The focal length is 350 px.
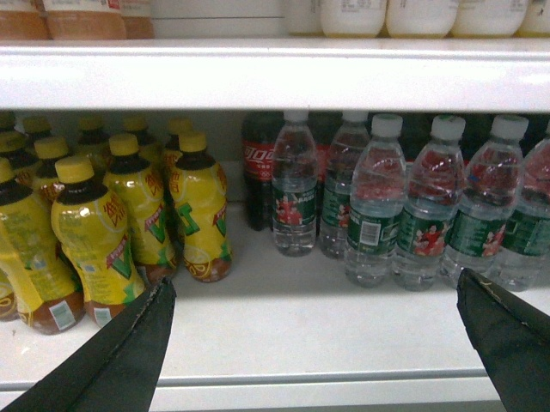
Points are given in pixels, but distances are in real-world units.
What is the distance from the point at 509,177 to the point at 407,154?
11.0 cm

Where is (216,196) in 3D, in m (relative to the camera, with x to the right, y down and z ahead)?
(-0.078, -0.023, 0.410)

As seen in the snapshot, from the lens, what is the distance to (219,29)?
0.487m

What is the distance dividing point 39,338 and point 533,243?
588 millimetres

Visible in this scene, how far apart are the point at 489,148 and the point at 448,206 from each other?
0.253 feet

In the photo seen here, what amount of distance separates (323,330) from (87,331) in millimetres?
276

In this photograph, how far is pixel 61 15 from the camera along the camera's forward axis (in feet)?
0.982

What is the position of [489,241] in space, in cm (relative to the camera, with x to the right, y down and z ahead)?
(24.5, 3.1, 41.0)

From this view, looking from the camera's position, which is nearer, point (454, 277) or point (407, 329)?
point (407, 329)

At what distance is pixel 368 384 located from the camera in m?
0.356

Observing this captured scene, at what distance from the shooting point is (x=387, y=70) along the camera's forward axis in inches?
8.06

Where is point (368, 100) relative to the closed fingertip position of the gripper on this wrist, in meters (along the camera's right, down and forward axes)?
(0.043, -0.093, 0.110)

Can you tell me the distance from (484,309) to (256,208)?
47.5 cm

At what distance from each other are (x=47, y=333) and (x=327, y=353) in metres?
0.317

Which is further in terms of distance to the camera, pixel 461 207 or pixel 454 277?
pixel 454 277

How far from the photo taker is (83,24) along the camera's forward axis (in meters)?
0.304

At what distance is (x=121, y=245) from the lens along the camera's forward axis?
0.357 meters

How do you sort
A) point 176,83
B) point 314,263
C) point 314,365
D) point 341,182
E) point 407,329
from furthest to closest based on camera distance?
point 314,263 > point 341,182 > point 407,329 > point 314,365 > point 176,83

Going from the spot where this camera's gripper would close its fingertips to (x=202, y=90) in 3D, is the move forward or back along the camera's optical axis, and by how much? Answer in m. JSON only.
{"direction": "forward", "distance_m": 0.105}

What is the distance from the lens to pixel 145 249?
1.398 ft

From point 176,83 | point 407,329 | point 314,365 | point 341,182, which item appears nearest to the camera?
point 176,83

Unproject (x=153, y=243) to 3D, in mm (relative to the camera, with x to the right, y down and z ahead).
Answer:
(-160, 35, 428)

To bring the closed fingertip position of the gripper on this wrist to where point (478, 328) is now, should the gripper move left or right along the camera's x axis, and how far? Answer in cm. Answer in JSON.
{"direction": "right", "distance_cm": 4.3}

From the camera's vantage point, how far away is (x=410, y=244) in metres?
0.426

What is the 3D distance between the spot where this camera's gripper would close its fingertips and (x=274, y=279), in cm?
38.9

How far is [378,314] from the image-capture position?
427 millimetres

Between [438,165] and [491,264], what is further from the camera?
[491,264]
